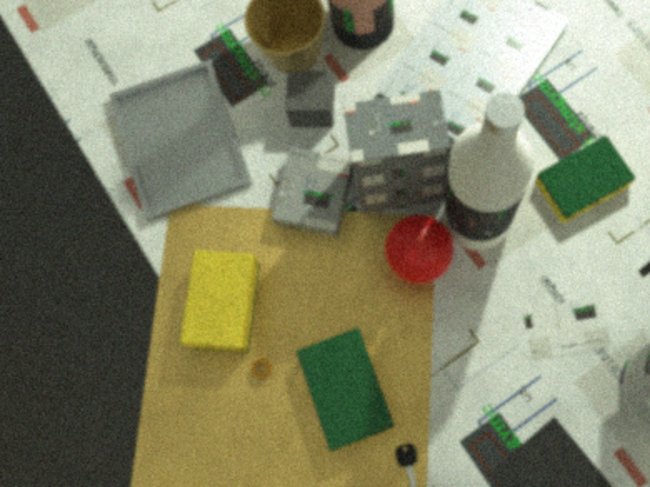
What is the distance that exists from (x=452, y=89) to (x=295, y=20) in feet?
0.68

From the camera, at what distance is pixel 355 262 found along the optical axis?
3.002 ft

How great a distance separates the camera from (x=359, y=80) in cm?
96.9

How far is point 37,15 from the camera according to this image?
1.03m

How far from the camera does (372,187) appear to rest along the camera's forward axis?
0.84 m

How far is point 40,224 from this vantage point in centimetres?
174.9

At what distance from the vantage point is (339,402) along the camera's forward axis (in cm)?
85.3

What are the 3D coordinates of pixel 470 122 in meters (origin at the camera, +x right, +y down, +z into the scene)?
(0.165, -0.137, 0.922)

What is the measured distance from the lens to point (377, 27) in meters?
0.93

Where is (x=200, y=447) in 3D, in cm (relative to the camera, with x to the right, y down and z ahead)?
(-12.7, 21.0, 88.5)

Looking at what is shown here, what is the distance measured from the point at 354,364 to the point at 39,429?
39.18 inches

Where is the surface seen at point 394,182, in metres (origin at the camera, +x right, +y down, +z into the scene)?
(0.070, -0.062, 0.835)

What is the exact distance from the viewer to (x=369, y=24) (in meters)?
0.92

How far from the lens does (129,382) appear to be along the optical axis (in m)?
1.65
